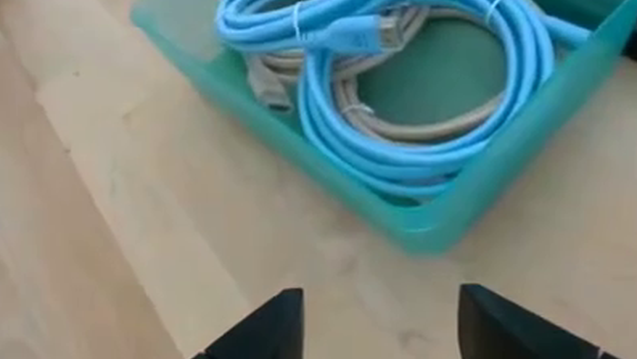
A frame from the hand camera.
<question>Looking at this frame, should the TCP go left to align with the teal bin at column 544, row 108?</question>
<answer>no</answer>
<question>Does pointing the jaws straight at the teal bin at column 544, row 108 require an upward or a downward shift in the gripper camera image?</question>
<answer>For the jaws to point directly at the teal bin at column 544, row 108, the camera frame direction is up.</answer>
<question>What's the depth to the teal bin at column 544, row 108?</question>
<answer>The distance from the camera to the teal bin at column 544, row 108 is 24.0cm.</answer>
